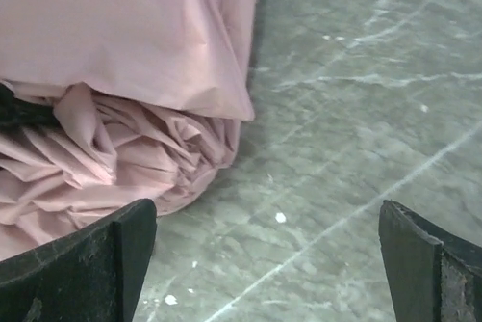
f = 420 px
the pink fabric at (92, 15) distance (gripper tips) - 0.142 m
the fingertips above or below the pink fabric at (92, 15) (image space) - below
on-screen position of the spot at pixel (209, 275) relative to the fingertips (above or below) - below
